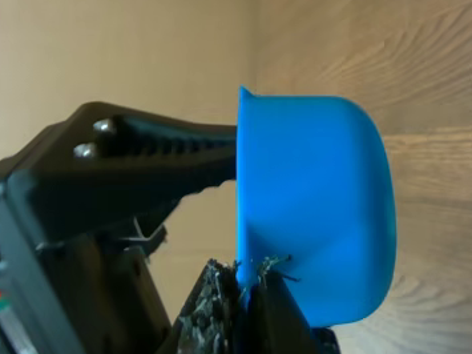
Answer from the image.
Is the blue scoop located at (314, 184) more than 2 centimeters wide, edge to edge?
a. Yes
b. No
a. Yes

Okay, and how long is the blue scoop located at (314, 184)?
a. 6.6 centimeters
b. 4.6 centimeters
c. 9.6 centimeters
a. 6.6 centimeters

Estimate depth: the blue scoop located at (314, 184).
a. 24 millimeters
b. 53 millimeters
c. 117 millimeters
c. 117 millimeters

